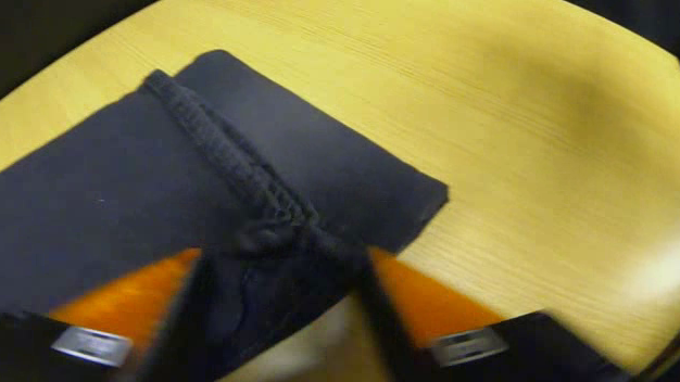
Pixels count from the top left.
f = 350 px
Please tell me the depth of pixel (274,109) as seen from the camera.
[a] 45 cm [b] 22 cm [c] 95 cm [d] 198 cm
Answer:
b
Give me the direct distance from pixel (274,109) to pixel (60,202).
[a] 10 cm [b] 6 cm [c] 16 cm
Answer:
c
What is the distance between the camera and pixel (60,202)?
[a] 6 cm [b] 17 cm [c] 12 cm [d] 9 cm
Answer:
b
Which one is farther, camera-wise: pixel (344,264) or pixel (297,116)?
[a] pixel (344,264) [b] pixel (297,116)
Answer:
b
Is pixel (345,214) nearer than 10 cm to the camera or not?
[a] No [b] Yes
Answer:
a
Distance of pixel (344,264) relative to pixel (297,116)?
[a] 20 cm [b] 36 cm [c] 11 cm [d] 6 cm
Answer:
c
